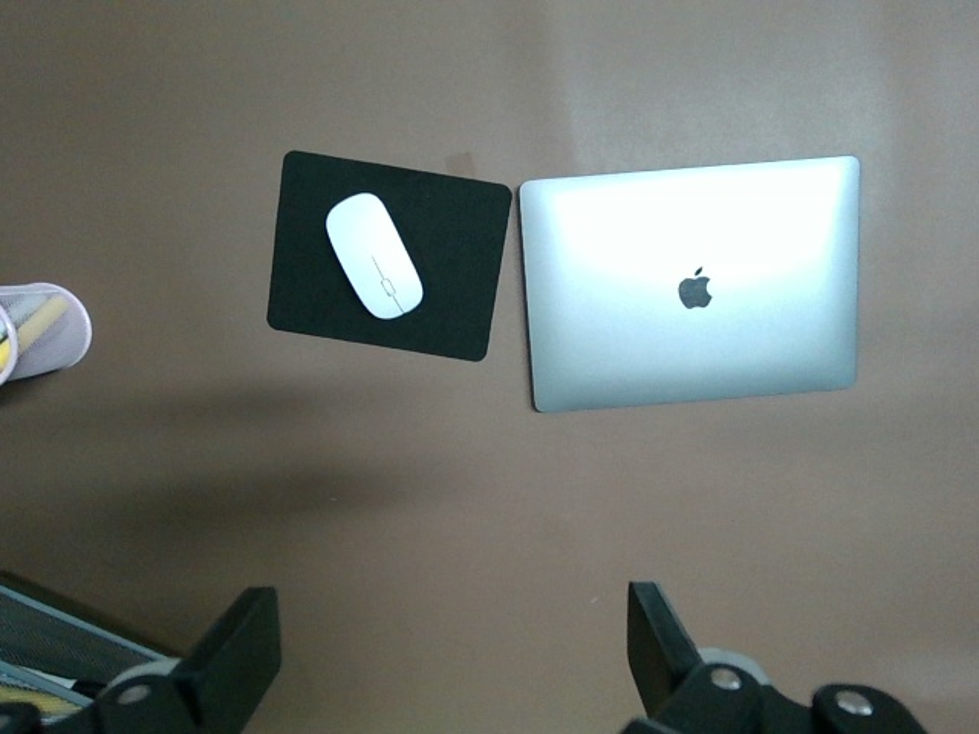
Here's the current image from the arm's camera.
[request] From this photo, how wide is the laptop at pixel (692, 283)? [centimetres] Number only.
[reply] 21.0
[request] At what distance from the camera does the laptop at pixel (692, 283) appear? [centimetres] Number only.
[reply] 53.8
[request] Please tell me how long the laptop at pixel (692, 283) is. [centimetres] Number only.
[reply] 30.2
